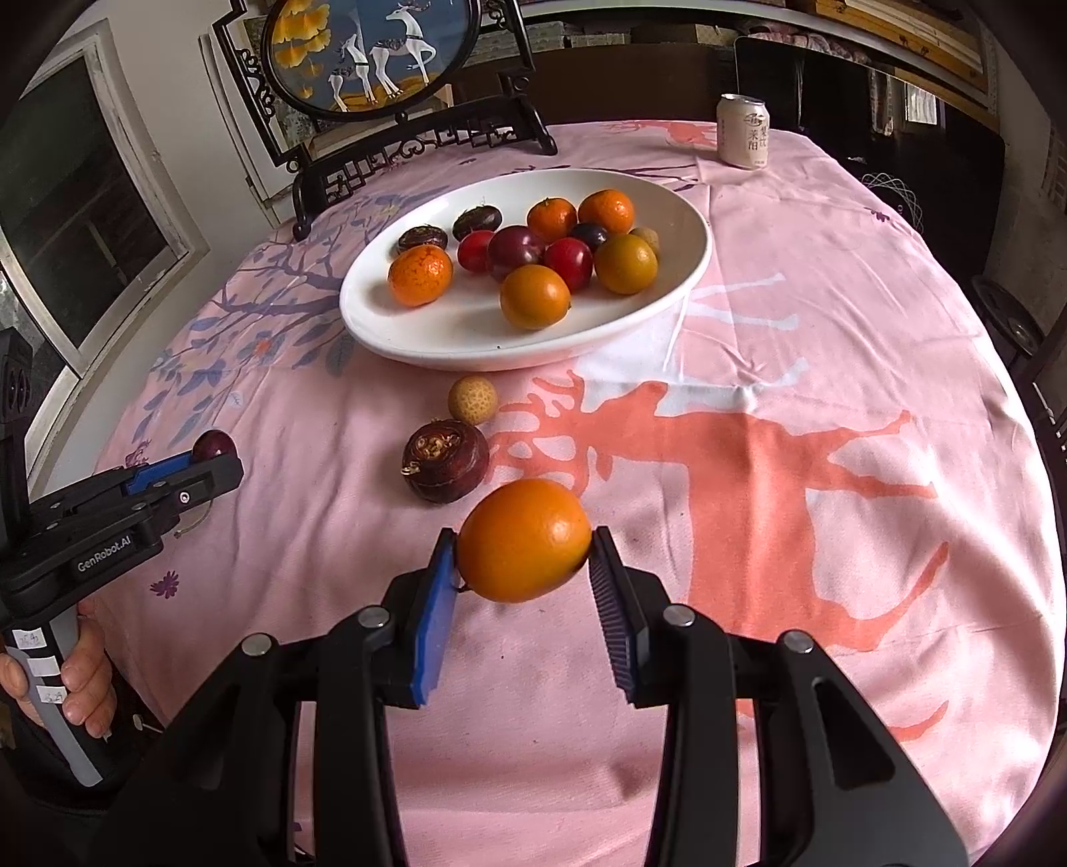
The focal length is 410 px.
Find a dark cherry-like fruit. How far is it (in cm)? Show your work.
Location: (446, 455)
Opposite edges: (402, 461), (487, 461)
Size in the image = 487 - 402 = 85 px
Real size ≈ 3.9 cm
Distance = focal length * real size / size in the image = 410 * 3.9 / 85 = 18.8 cm
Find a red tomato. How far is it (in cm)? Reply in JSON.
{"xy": [568, 257], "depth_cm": 22.7}
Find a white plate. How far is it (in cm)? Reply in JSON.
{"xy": [461, 332], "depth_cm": 24.1}
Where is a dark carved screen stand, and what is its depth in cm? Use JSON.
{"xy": [501, 119], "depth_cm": 46.7}
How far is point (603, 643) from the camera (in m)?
0.135
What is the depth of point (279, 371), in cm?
27.7
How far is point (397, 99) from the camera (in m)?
0.410
